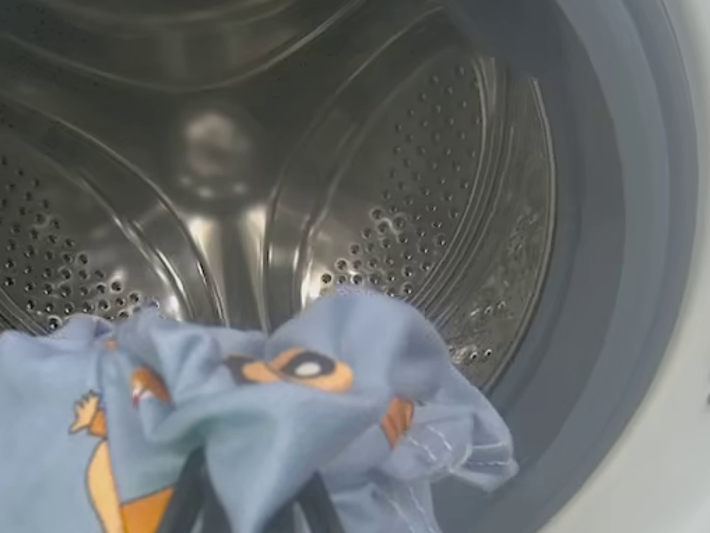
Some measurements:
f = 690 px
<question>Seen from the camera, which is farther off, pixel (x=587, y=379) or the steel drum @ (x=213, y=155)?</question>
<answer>The steel drum @ (x=213, y=155).</answer>
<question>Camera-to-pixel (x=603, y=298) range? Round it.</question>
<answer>0.27 m.</answer>
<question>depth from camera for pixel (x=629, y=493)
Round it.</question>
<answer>0.30 m.</answer>
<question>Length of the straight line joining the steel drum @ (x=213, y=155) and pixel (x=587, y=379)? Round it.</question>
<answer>0.34 m.</answer>
